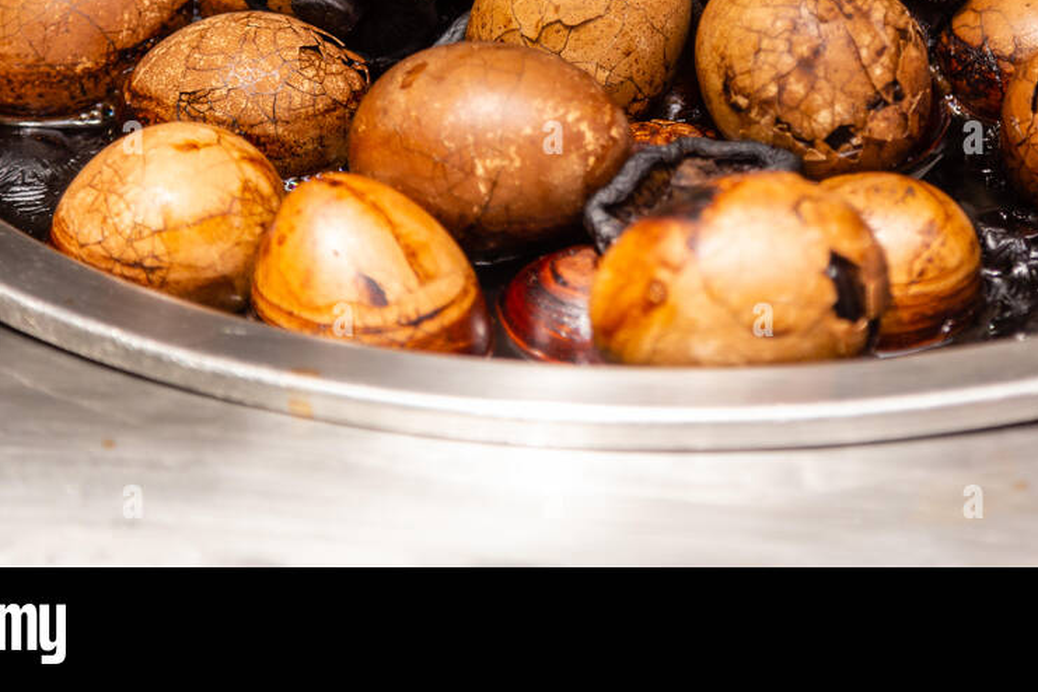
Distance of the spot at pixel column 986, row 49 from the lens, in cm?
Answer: Around 52.4 centimeters.
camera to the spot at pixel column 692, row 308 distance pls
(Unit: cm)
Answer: I'd estimate 44.3 centimeters.
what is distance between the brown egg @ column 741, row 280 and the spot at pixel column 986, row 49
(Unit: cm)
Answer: About 10.4 centimeters apart.
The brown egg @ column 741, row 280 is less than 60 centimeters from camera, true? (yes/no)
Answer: Yes.
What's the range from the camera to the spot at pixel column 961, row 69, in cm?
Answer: Approximately 52.8 centimeters.
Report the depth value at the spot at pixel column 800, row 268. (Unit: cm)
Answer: 44.5 centimeters or so.
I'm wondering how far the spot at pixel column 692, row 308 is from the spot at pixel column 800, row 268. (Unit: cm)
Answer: Straight line: 2.0 centimeters.
